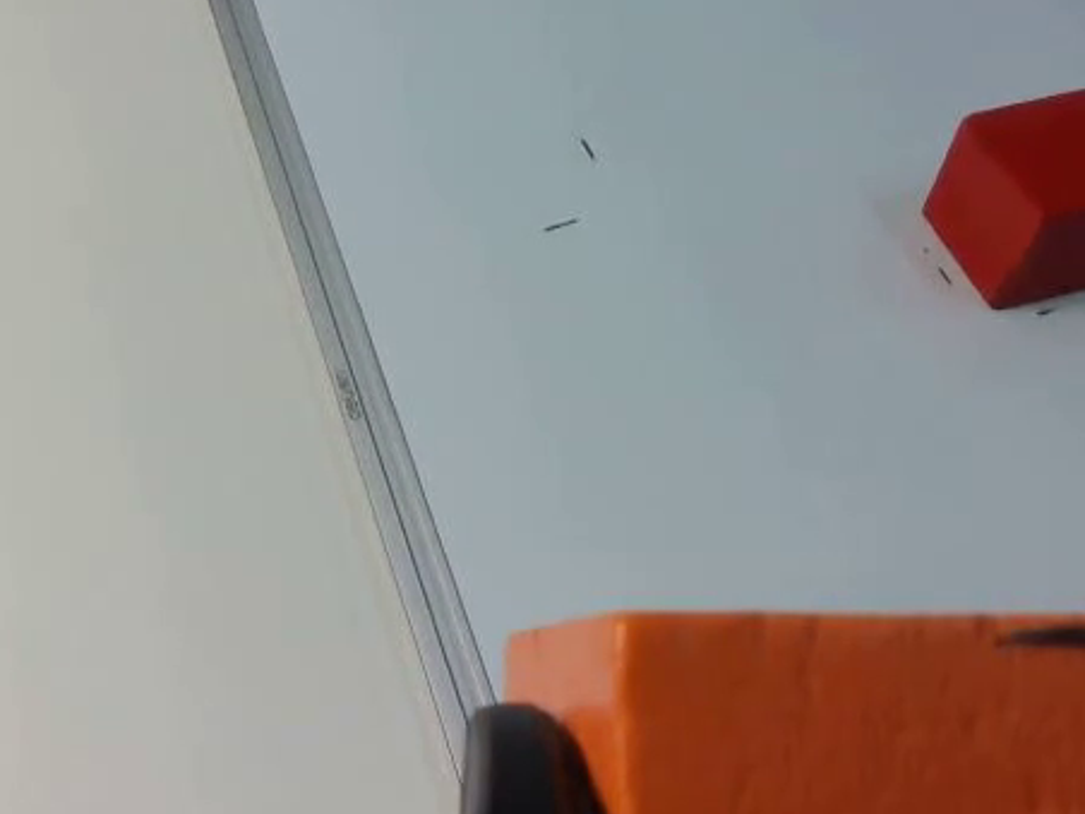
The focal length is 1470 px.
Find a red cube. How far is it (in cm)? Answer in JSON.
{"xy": [1004, 205], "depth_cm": 50.0}
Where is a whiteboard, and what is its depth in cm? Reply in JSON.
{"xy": [706, 42], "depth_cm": 61.2}
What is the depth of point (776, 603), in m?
0.459
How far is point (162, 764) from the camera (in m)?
0.438
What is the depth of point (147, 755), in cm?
44.1
